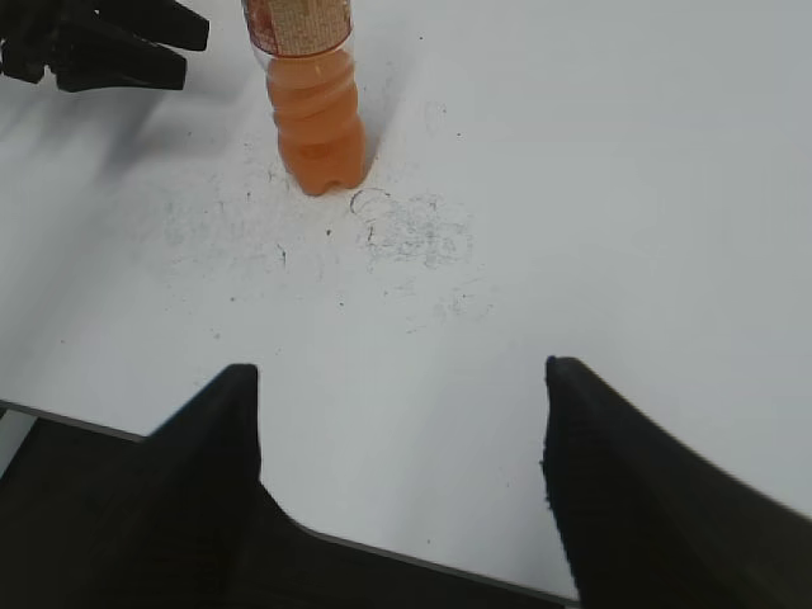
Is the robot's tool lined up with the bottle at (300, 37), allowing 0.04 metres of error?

no

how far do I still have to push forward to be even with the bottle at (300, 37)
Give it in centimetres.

around 24.6 centimetres

